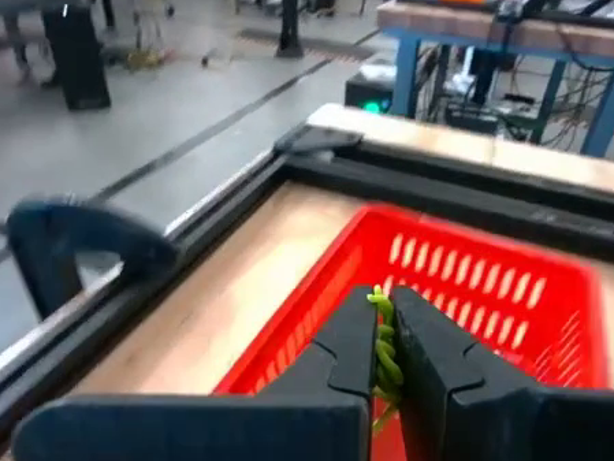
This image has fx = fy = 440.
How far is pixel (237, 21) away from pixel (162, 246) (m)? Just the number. 5.25
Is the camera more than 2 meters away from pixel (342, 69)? yes
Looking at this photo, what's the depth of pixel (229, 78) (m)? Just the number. 3.38
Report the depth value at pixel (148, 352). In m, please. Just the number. 0.22
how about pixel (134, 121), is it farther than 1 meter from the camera yes
